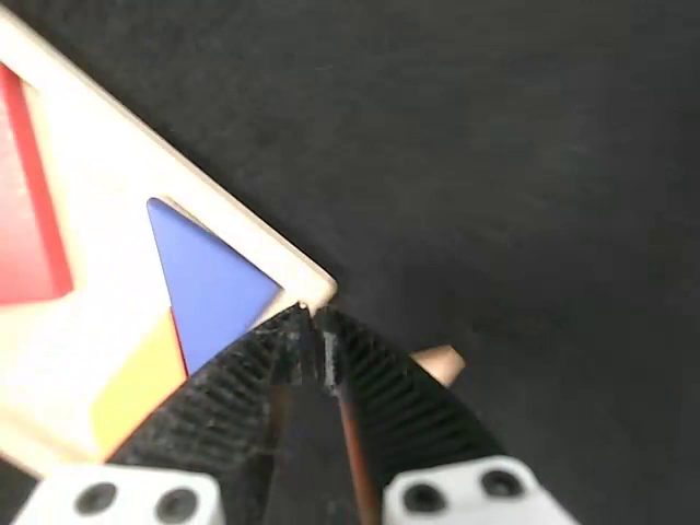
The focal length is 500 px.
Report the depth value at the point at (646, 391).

In camera coordinates, the point at (646, 391) has a depth of 18.9 cm.

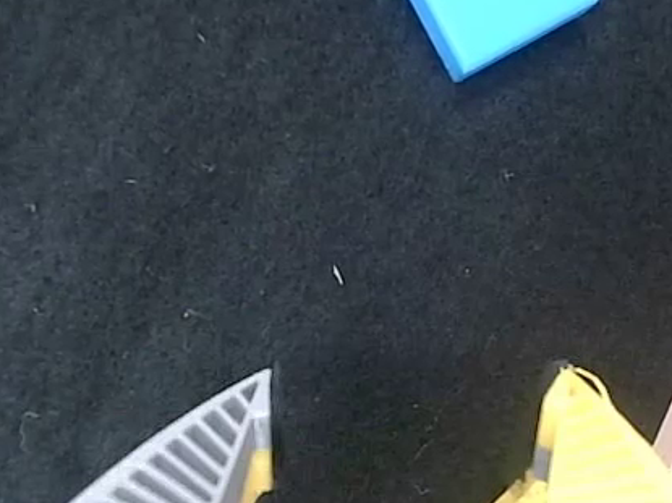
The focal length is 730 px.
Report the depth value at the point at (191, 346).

In camera coordinates, the point at (191, 346) has a depth of 14.8 cm.

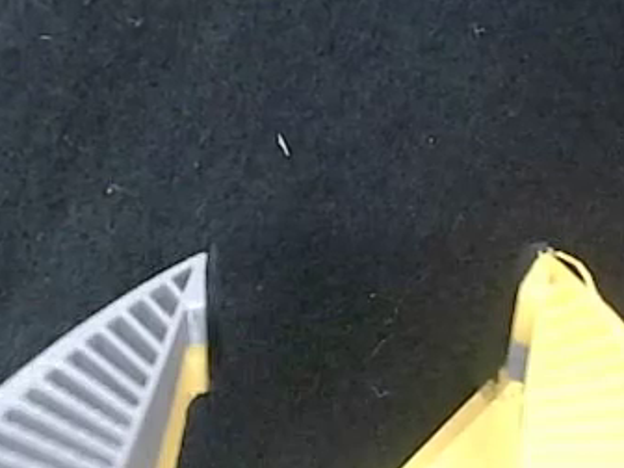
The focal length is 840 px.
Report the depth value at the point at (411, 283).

In camera coordinates, the point at (411, 283) has a depth of 15.8 cm.

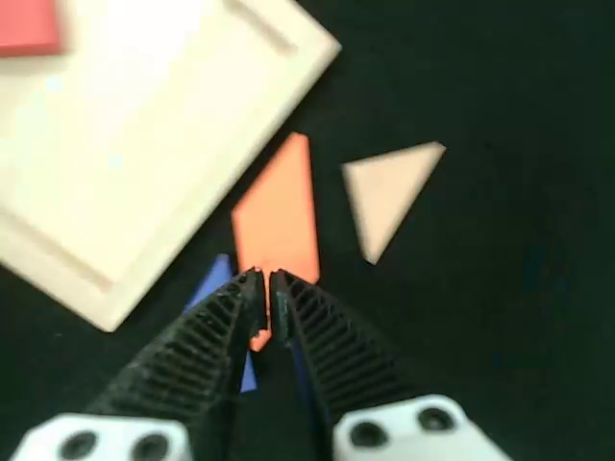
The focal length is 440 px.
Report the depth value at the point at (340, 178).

In camera coordinates, the point at (340, 178) has a depth of 15.8 cm.

